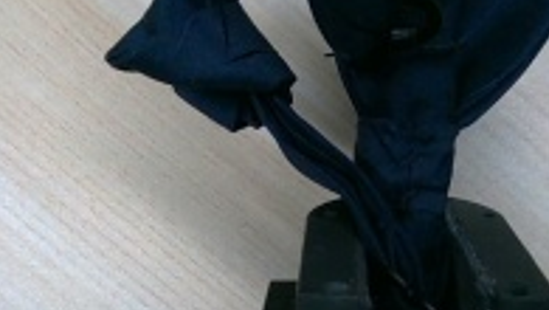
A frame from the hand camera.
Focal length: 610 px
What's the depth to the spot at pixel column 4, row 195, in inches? roughly 6.0 in
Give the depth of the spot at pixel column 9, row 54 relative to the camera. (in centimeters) roughly 15.7 cm
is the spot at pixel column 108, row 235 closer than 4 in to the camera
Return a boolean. false
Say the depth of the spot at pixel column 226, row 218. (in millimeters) roughly 147 mm
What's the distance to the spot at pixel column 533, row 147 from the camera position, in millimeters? roughly 144 mm
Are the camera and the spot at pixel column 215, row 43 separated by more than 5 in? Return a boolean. false
